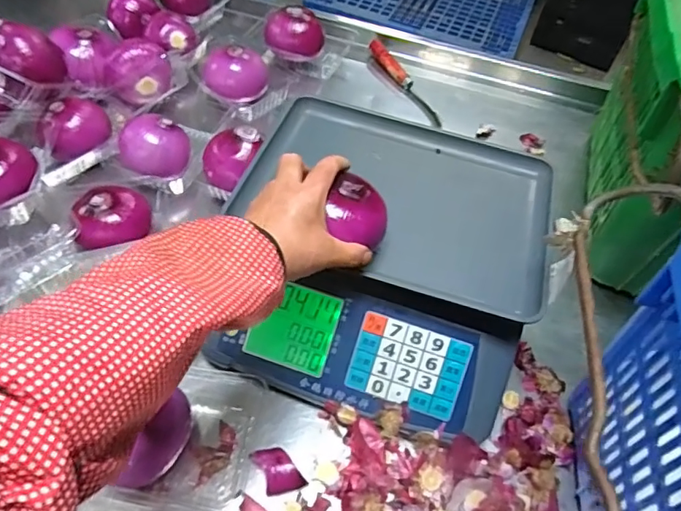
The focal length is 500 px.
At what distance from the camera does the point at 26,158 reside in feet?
2.05

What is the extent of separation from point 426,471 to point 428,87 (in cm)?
63.4

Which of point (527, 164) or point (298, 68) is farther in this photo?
point (298, 68)

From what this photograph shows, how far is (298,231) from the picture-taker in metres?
0.40

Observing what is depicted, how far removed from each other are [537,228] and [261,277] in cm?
32.4

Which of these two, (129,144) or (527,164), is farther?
(129,144)

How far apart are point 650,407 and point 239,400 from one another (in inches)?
14.67

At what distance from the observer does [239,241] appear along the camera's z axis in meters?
0.35

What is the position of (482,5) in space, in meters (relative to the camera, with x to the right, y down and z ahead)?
(0.602, -1.058, 2.135)

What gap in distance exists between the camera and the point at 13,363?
210mm

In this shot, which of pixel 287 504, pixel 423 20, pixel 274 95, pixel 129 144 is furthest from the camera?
pixel 423 20

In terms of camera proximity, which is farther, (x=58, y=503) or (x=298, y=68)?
(x=298, y=68)

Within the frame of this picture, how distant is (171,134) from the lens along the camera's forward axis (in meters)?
0.68

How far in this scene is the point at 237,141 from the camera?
663 mm

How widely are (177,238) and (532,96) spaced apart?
767 millimetres

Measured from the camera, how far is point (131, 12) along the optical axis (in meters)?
0.84

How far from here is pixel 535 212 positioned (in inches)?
21.57

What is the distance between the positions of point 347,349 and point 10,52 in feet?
1.89

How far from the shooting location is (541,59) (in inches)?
87.46

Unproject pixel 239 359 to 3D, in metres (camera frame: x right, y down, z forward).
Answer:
(-0.107, 0.110, 0.535)

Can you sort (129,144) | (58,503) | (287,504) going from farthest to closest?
(129,144)
(287,504)
(58,503)

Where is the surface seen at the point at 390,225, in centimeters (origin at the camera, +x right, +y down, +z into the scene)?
(5.1, -3.0, 51.2)

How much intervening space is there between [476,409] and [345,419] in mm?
131
